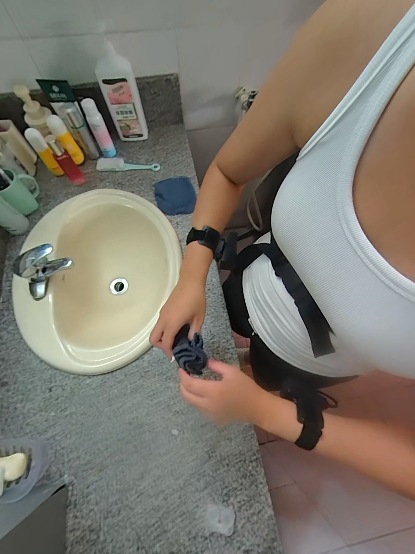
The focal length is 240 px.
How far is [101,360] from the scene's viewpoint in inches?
22.57

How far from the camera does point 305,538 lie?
0.54 meters

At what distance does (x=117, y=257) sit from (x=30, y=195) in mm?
290

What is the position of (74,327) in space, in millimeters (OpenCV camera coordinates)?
(-356, 134, 636)

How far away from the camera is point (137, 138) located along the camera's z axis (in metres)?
0.82

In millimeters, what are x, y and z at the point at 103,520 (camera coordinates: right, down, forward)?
(-208, 488, 477)

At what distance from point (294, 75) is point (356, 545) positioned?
32.21 inches

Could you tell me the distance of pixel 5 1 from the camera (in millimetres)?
467

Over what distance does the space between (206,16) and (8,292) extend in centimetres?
96.3

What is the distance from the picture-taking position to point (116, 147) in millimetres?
806

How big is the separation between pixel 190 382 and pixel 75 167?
0.74 meters

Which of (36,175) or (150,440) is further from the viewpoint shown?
(36,175)

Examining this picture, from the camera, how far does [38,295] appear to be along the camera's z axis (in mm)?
618

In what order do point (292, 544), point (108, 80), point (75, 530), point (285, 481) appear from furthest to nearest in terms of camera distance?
point (285, 481) → point (108, 80) → point (292, 544) → point (75, 530)

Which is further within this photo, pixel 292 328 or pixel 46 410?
pixel 46 410

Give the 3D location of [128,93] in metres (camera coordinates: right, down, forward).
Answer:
(-0.233, -0.539, 0.698)

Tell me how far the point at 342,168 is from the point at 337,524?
0.78 m

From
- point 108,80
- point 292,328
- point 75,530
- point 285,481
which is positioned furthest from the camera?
point 285,481

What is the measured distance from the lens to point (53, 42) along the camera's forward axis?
0.62 m

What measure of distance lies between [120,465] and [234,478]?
245mm

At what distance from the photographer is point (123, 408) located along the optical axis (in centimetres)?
54.8

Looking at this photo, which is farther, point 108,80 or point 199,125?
point 199,125

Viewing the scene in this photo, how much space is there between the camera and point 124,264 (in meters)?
0.77
